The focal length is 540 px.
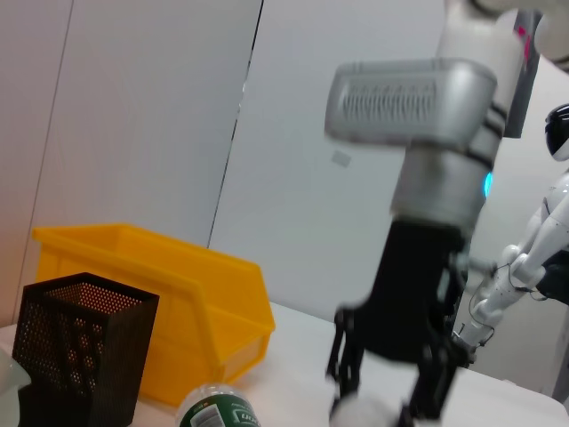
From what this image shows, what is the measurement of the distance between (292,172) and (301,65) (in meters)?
0.178

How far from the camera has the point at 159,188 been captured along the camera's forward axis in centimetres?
78.7

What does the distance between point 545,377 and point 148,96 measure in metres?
2.239

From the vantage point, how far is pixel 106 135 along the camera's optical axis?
25.73 inches

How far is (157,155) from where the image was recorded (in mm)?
761

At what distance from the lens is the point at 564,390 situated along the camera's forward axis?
2.005m

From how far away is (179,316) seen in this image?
1.553ft

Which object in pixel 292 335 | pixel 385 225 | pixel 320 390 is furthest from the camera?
pixel 385 225

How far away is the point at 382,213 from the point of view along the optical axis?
87.3cm

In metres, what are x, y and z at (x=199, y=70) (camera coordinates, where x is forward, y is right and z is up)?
(0.802, -0.116, 0.214)

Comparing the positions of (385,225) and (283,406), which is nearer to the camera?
(283,406)

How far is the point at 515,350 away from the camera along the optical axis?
2358 millimetres

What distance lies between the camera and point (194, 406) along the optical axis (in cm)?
39.7

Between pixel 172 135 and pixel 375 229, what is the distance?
351mm

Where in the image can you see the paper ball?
(360, 414)

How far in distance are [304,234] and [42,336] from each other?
0.570 meters

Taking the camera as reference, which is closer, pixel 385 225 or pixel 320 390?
pixel 320 390

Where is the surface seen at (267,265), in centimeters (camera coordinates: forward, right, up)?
(93.5, -2.0, -8.6)
